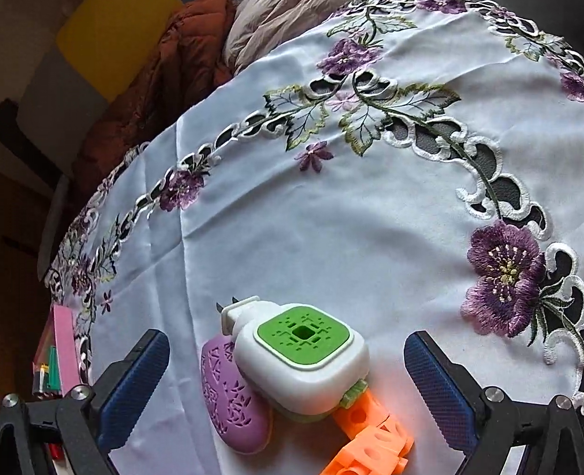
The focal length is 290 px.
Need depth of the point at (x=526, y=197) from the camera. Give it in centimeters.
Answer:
12.1 cm
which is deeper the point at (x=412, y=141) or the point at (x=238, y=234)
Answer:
the point at (x=238, y=234)
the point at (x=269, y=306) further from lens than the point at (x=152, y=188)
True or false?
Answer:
false
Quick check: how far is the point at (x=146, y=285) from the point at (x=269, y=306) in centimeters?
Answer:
15.8 cm
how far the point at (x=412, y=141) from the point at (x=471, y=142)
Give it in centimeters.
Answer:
4.1 cm
